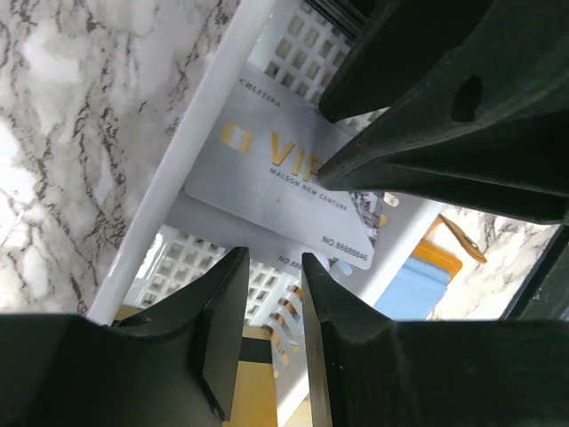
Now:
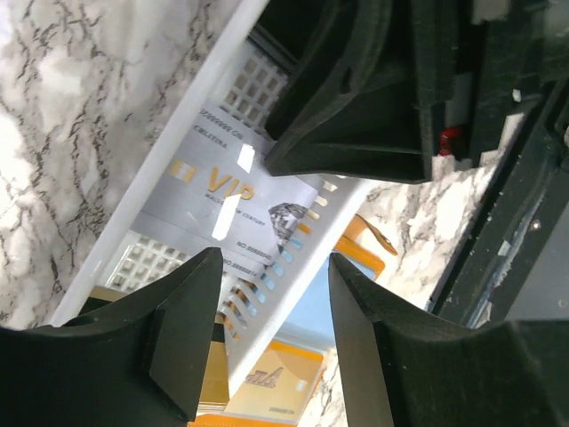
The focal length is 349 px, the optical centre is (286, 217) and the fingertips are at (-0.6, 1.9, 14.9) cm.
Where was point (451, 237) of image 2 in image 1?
[546, 227]
